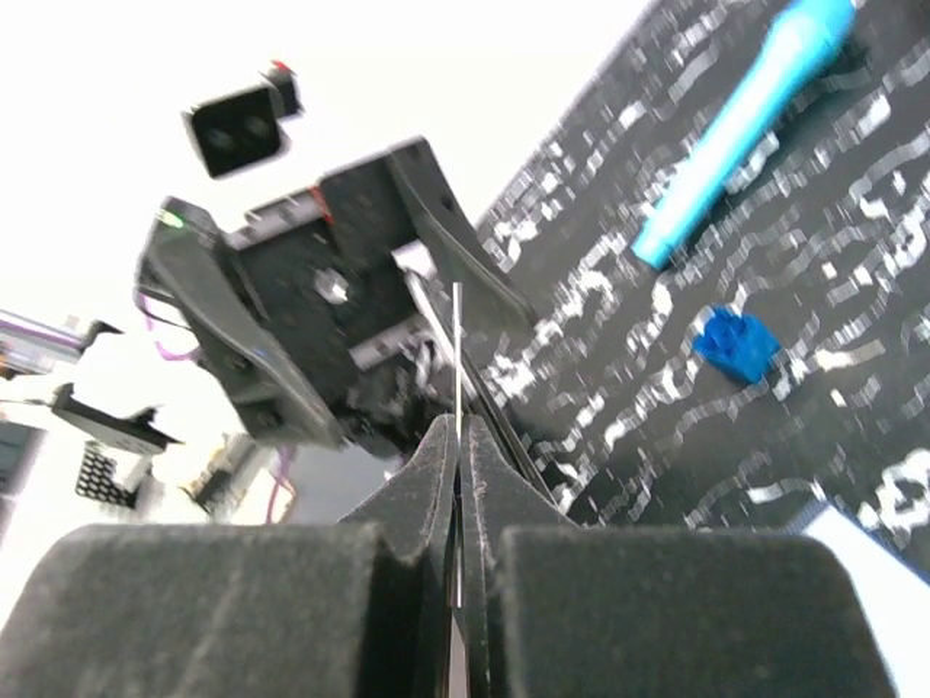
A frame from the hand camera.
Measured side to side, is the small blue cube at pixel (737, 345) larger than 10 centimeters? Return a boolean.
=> False
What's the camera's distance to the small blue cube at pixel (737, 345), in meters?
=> 0.355 meters.
